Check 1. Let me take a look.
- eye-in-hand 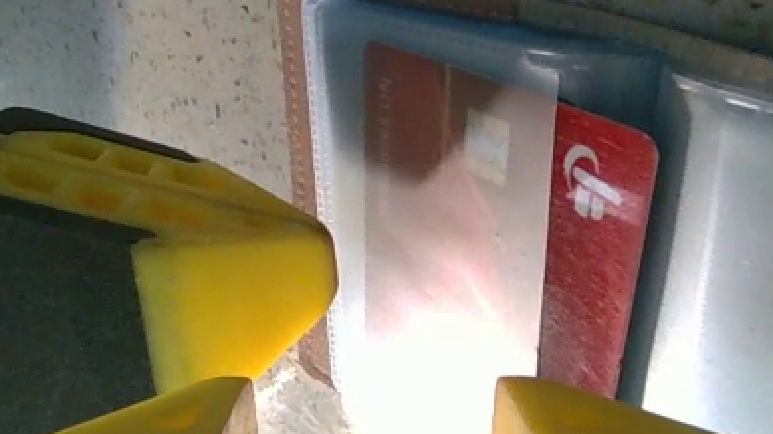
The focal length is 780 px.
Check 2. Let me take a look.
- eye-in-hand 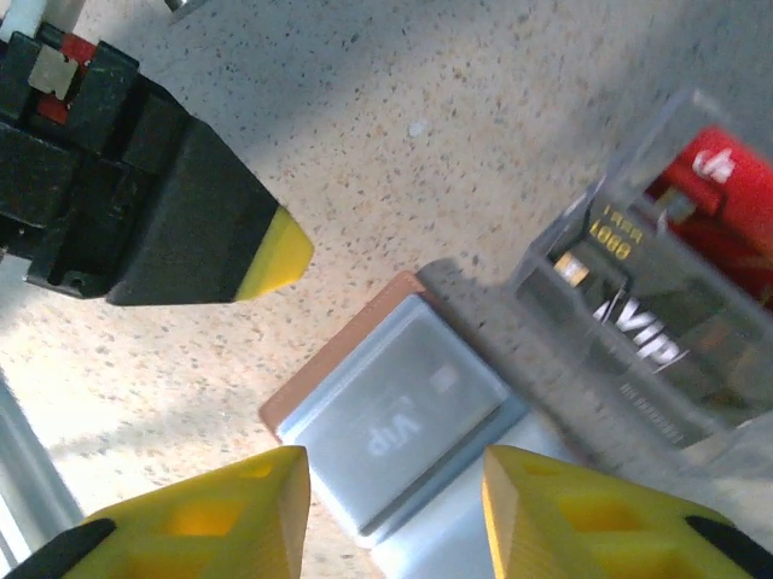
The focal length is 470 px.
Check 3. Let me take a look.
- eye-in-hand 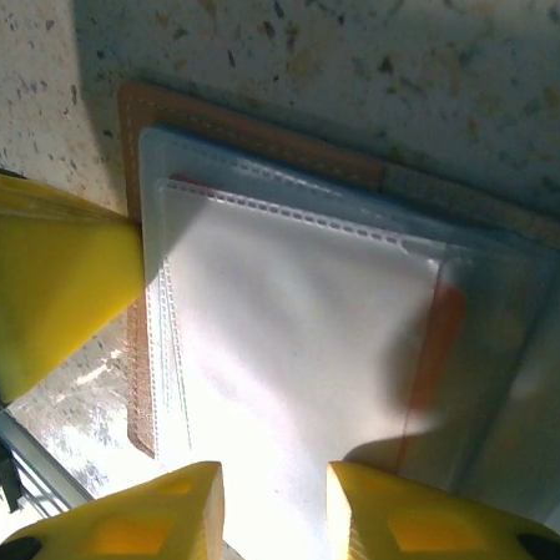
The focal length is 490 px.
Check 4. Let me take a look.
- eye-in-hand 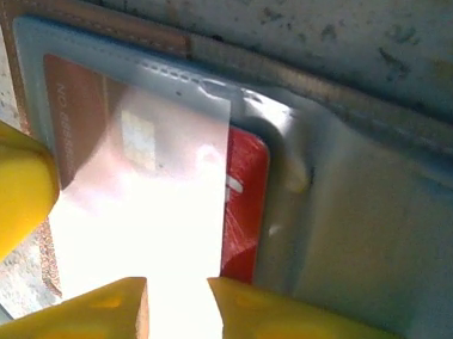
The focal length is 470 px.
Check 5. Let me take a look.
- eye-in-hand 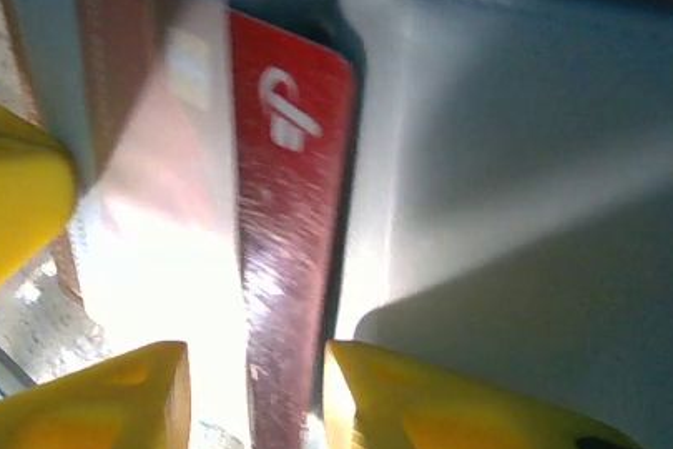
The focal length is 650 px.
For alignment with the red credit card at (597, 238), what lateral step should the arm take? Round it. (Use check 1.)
Right by 0.03m.
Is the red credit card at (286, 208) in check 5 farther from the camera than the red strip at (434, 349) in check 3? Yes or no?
Yes.
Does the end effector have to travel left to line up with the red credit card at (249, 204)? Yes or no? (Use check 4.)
No.
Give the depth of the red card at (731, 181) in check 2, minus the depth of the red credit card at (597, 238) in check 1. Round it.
0.04m.
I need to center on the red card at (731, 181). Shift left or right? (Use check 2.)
Right.
